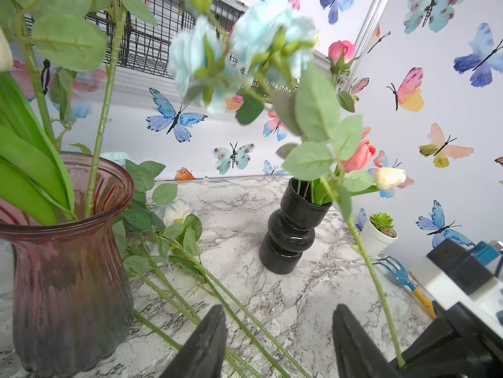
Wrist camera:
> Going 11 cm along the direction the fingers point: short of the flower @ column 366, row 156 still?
Yes
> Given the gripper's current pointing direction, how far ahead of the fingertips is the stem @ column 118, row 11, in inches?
7.1
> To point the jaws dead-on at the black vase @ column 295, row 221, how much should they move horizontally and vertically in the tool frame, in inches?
right 1.4 / down 5.2
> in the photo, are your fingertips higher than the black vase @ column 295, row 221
No
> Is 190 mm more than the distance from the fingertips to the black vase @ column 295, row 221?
No
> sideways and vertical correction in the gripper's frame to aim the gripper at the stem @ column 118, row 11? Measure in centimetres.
left 14.4 / up 14.0
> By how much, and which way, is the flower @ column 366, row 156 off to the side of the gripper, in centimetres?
right 10.9
